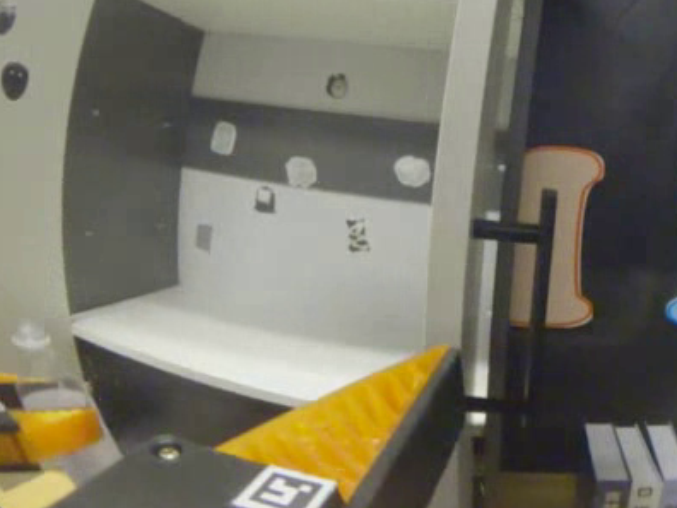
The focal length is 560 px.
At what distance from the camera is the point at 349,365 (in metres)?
0.661

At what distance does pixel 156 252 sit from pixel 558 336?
595mm

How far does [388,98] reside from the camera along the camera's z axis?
2.308 ft

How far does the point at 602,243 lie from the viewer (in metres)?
0.698

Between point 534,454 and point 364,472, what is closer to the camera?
point 364,472

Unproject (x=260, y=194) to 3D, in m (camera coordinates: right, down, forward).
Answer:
(-0.113, -0.089, 0.782)

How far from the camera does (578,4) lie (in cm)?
63.6

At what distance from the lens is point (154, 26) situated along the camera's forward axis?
2.128 ft

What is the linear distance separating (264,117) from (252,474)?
712 mm

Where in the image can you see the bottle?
[36,353]

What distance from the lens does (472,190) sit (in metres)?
0.193

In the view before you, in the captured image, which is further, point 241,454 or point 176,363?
point 176,363

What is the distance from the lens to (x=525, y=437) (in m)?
0.805

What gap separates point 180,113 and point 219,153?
0.087 metres

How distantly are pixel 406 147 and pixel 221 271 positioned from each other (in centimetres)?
34.9

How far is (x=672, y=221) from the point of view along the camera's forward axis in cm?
65.4

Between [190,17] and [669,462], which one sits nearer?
[669,462]

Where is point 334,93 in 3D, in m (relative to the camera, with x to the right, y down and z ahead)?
(-0.013, -0.241, 0.724)
